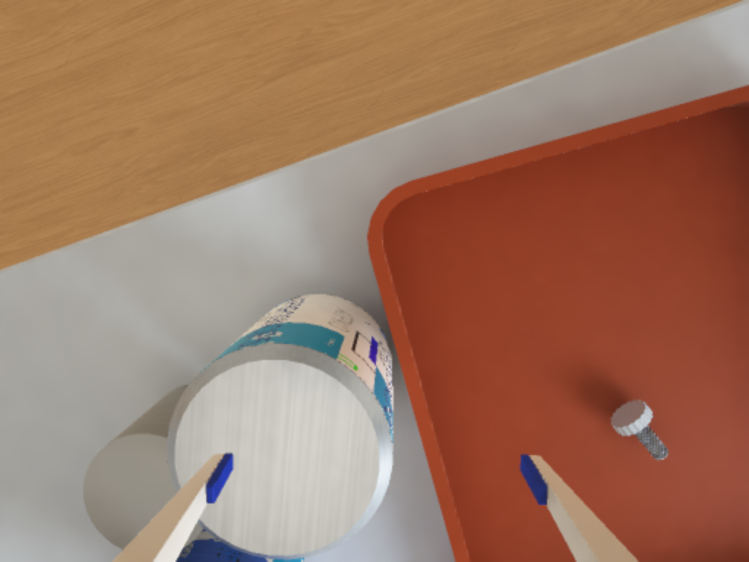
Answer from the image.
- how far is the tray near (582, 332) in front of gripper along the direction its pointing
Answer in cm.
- About 14.5 cm along the axis.
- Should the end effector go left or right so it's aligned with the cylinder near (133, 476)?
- Left.
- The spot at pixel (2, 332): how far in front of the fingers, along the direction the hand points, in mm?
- It's 155 mm.
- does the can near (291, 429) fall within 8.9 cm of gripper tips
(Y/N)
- Y
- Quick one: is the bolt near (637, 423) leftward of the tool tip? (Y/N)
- N
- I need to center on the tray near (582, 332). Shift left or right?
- Easy: right.
